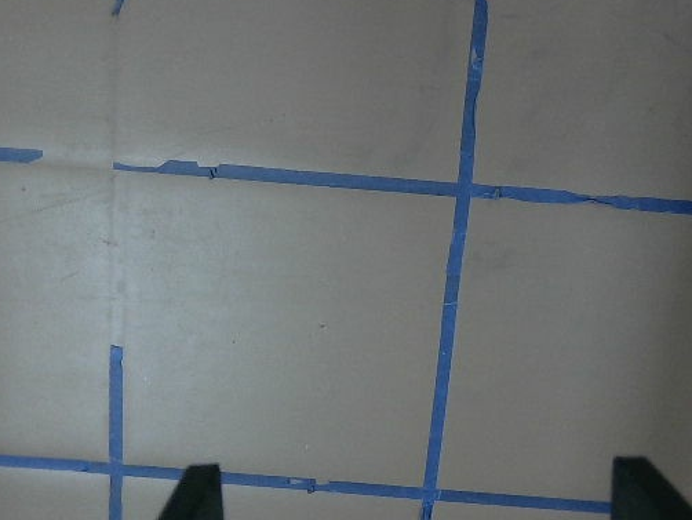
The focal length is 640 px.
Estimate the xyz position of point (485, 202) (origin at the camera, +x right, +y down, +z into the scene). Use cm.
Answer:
(10.0, -4.1, 45.4)

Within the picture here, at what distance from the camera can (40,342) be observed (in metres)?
0.490

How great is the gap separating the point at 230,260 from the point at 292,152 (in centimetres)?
9.1

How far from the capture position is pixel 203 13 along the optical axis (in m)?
0.435

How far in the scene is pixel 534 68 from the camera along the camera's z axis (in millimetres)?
433

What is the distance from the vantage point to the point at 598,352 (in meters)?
0.474

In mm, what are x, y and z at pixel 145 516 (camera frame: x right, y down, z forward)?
(-159, 203, 518)

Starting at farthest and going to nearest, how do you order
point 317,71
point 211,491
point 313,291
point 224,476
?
point 224,476
point 313,291
point 317,71
point 211,491

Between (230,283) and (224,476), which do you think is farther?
(224,476)

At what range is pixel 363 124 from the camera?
0.446m

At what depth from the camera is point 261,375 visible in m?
0.489

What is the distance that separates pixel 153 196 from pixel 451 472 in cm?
30.6

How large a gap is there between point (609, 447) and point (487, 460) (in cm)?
9.4

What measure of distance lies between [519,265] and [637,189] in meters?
0.098

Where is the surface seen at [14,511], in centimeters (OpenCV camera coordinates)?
(-26.4, 20.0, 52.2)

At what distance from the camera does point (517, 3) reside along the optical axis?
16.71 inches

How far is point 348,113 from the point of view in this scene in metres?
0.445

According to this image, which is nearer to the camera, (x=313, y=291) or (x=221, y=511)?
(x=221, y=511)

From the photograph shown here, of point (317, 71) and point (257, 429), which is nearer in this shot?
point (317, 71)

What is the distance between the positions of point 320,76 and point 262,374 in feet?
0.731

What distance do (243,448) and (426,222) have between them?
22.5 centimetres

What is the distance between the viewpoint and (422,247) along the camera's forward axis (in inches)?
18.22

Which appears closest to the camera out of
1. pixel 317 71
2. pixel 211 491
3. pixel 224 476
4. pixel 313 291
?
pixel 211 491
